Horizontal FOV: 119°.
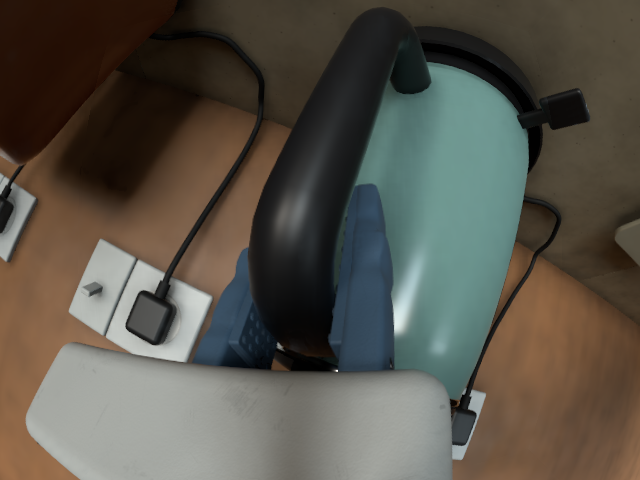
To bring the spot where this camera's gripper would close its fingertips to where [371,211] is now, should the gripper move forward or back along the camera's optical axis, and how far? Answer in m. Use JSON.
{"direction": "back", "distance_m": 0.025}

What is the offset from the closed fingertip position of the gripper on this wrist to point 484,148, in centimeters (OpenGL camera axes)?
(7.1, 3.3, -0.6)

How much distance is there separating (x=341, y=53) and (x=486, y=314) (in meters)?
0.133

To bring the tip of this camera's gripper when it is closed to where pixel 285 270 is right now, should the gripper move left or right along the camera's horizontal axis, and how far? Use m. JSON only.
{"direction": "left", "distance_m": 0.023}

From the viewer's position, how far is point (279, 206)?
7.3 cm

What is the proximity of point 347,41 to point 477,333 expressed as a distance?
5.45 inches

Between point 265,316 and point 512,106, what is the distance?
191mm

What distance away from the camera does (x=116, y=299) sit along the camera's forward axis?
0.792 ft

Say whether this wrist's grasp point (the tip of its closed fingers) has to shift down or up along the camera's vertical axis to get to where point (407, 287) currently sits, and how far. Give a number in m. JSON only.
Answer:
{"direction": "down", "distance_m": 0.035}

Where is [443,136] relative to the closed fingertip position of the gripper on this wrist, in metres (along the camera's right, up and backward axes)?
(0.047, 0.038, -0.007)

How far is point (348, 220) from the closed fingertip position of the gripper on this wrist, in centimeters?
2.8

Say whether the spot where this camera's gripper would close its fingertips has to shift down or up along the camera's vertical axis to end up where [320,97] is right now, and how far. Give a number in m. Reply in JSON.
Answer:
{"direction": "up", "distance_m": 0.027}

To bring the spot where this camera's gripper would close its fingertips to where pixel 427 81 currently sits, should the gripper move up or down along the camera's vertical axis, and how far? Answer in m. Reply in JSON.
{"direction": "up", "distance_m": 0.073}

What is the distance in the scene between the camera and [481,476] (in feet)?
0.861

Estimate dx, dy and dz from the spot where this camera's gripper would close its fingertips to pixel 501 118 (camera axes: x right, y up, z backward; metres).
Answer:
(0.091, 0.057, -0.014)

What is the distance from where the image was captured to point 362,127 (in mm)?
84

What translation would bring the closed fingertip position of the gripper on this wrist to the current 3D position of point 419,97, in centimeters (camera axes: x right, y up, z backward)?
(4.0, 6.4, -1.7)

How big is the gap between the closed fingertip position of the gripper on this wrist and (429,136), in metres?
0.055

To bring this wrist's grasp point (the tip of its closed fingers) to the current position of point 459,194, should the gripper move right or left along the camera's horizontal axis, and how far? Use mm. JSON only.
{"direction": "right", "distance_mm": 50}

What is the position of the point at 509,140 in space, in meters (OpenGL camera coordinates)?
(0.110, 0.058, -0.150)
